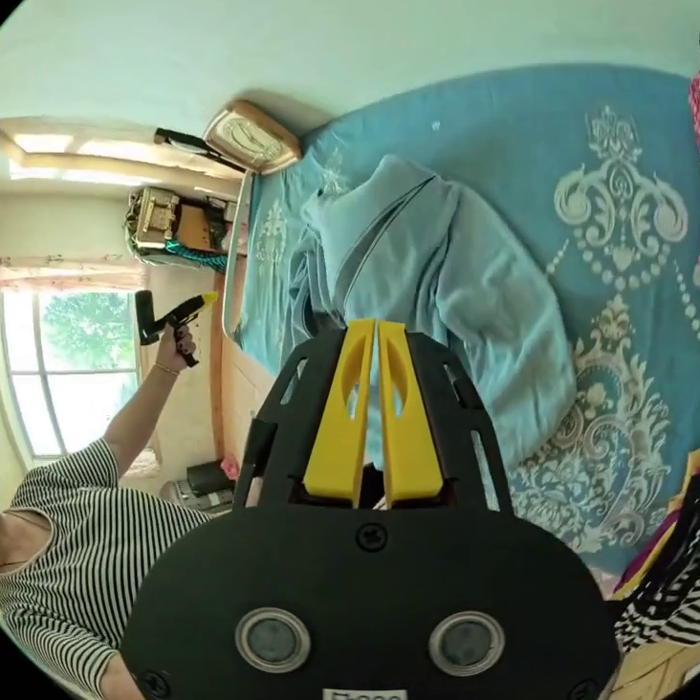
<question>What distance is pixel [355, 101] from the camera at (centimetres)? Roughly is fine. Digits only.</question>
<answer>78</answer>
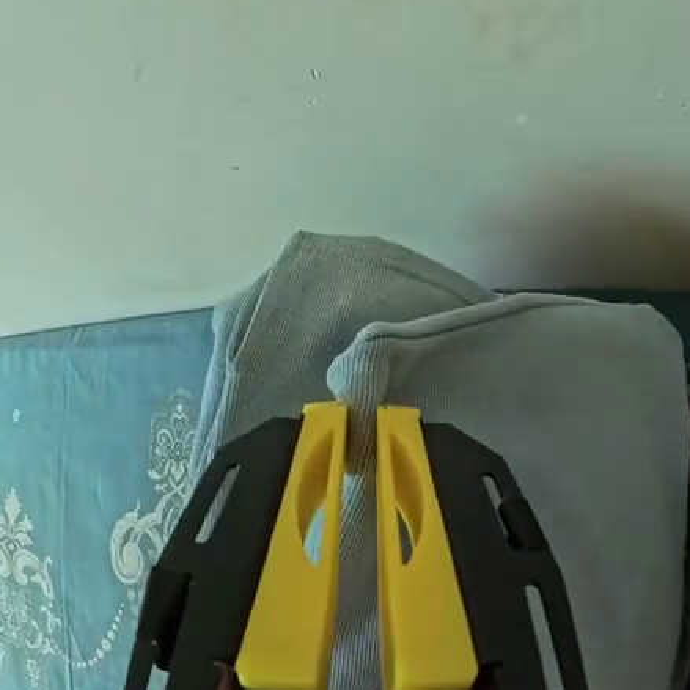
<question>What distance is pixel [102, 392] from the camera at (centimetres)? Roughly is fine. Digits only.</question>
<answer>86</answer>
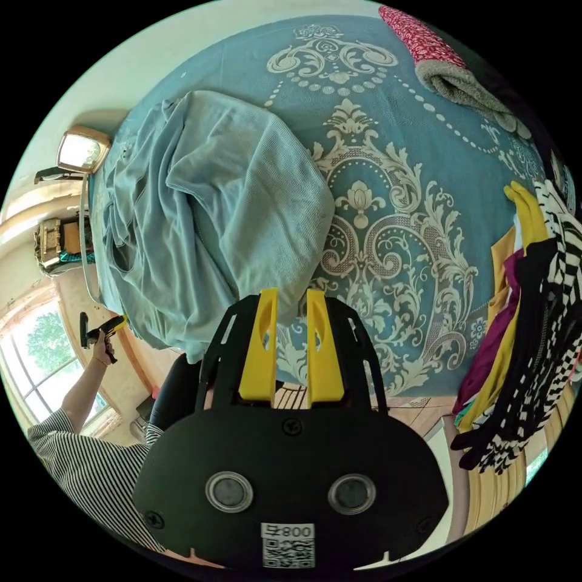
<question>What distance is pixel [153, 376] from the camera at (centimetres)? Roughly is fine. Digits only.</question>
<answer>272</answer>
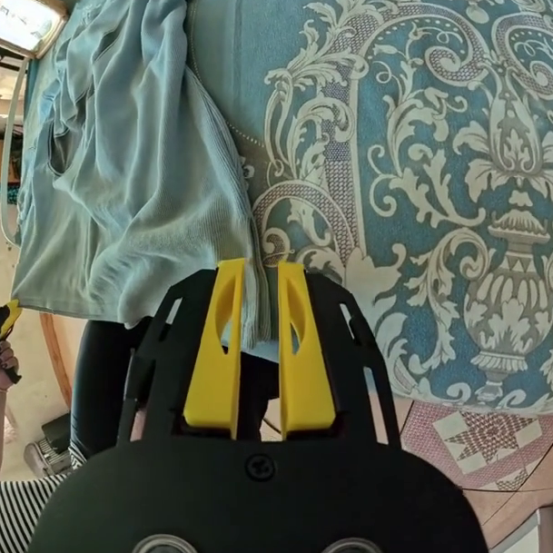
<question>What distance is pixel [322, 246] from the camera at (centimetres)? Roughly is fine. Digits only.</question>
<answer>23</answer>
